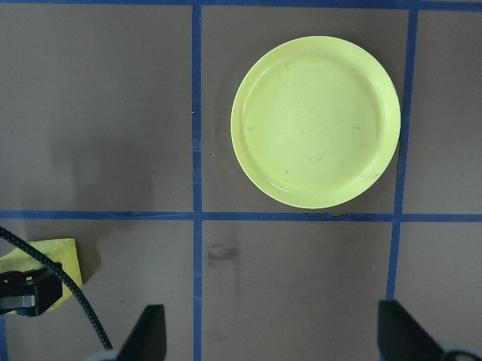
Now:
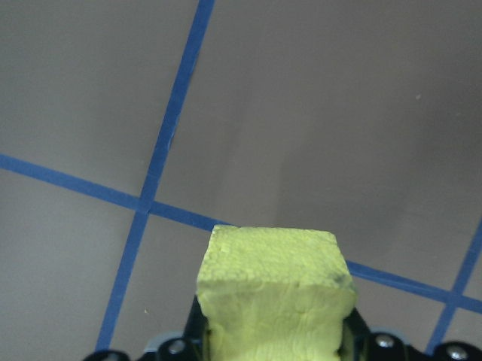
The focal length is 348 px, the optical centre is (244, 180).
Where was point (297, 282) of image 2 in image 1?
out of view
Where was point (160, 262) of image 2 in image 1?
[10, 250]
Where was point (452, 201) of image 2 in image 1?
[159, 163]
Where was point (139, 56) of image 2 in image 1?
out of view
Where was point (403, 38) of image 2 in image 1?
[89, 82]
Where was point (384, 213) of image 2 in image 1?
[123, 182]
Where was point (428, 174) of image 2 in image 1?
[138, 153]
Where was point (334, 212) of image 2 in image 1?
[94, 191]
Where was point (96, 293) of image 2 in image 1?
out of view
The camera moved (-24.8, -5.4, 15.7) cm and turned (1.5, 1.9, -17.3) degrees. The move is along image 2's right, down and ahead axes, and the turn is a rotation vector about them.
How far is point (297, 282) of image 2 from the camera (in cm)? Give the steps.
Same point in image 1: out of view, so can't triangulate
Depth ≈ 12.2 cm
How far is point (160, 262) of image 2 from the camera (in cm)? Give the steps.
Same point in image 1: (10, 250)
Lens distortion: small
With the camera's turn undone = (10, 250) rotated by (-1.5, -1.9, 17.3) degrees = (-20, 185)
Disparity in x = -20 − 160 = -180 px
Pixels from centre = -20 − 244 = -264 px
Depth = (focal length × move right − pixels from centre × move ahead) ÷ disparity = (348 × (-24.8) − (-264) × 15.7) ÷ (-180) = (-8630.4 − (-4144.8)) ÷ (-180) = -4485.6 ÷ (-180) = 24.9 cm
